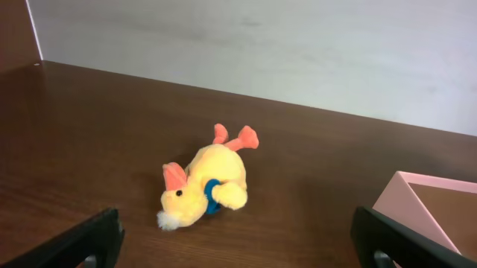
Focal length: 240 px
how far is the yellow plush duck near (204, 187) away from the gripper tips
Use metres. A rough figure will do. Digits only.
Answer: 0.18
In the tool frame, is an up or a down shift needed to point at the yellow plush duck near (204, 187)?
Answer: down
